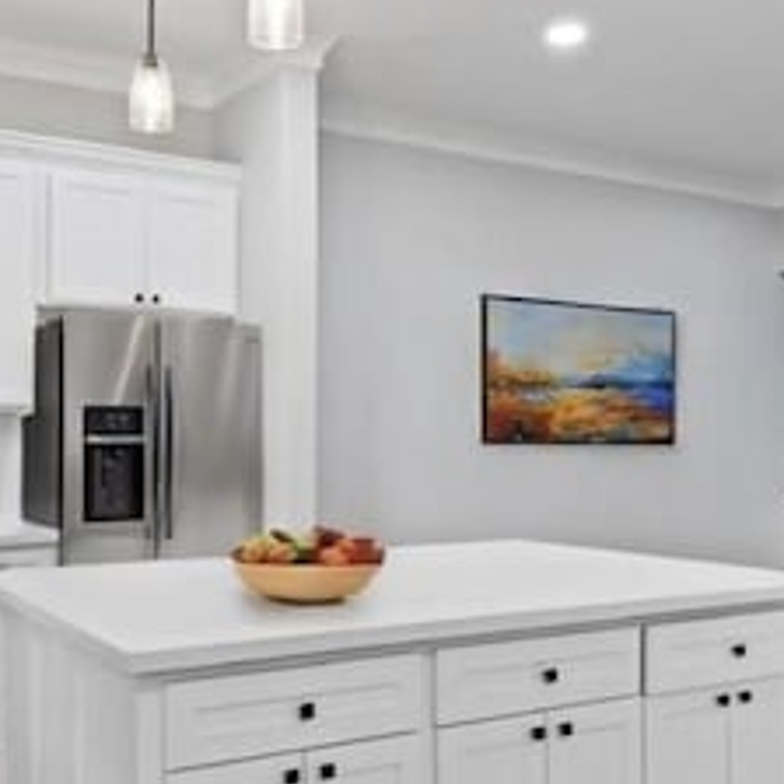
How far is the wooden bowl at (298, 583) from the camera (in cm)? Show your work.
Edges: (234, 571), (379, 572)
Physical span ≈ 30.0 cm
Span in the image = √((379 - 234)² + (572 - 571)²) = 145 px
Focal length ≈ 1160 px
Distance from the camera = focal length × physical span / span in the image = 1160 × 30.0 / 145 = 240.0 cm
